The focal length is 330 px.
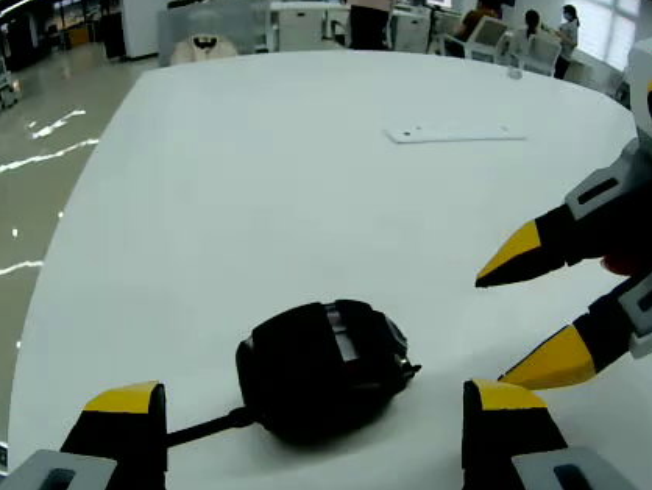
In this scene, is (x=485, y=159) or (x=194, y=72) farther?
(x=194, y=72)

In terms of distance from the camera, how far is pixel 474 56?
8.544 feet

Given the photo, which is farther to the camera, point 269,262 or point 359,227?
point 359,227

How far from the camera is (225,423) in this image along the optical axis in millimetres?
182

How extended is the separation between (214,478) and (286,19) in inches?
137.67

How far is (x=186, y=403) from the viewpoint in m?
0.19

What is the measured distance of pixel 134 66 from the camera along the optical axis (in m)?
3.34

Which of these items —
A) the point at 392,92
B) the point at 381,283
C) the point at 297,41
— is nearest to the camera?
the point at 381,283

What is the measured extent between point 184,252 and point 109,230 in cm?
10.1

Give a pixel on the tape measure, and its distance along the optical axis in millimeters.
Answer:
[322,369], 135 millimeters

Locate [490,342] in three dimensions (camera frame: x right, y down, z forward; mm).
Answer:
(130, 79, 232)

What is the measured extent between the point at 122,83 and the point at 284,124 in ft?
12.15

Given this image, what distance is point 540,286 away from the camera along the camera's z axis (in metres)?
0.27

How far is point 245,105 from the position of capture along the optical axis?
518 millimetres

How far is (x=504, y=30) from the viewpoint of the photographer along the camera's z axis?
245.6cm

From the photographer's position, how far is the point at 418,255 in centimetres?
29.5

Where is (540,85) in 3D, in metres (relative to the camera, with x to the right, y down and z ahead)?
(0.782, -0.569, 0.913)

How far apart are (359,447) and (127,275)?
0.23 meters
